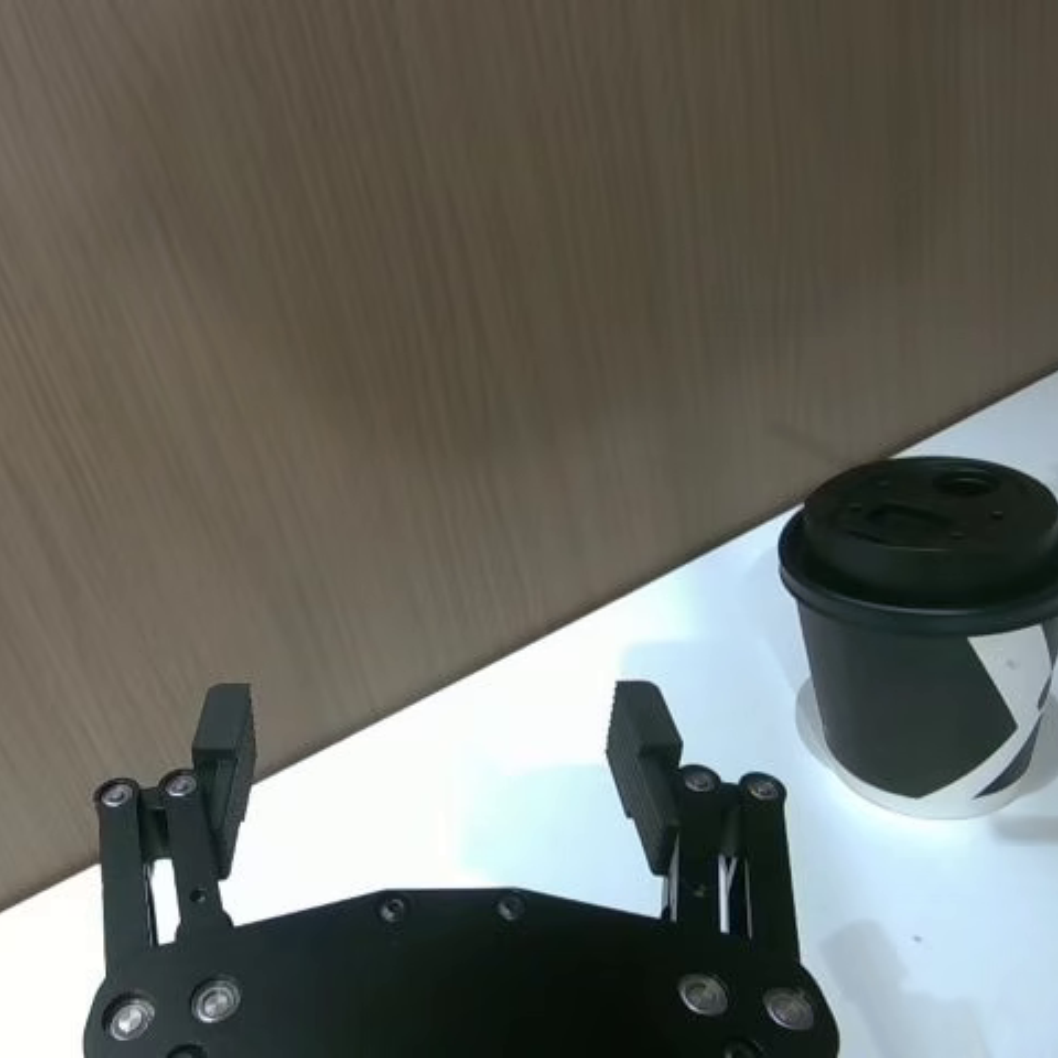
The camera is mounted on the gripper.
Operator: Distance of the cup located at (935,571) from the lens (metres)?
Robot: Close to 0.256 metres.
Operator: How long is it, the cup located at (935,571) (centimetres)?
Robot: About 12.3 centimetres.
